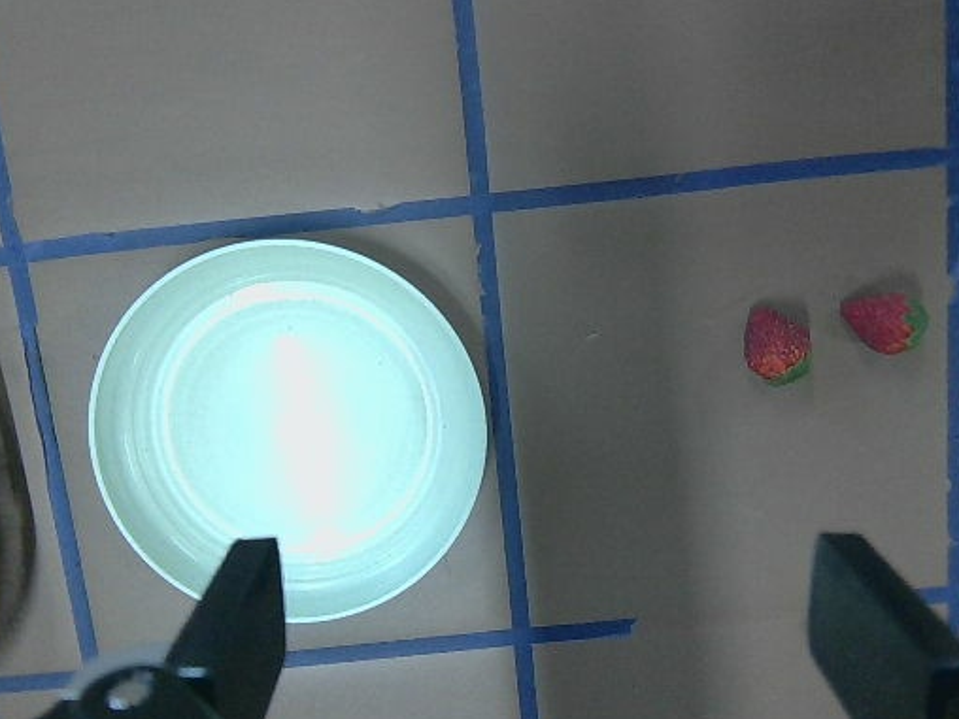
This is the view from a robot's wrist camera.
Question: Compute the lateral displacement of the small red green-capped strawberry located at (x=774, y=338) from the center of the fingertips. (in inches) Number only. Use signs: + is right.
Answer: 5.0

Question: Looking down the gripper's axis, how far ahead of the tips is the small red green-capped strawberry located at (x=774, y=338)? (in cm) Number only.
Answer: 28.1

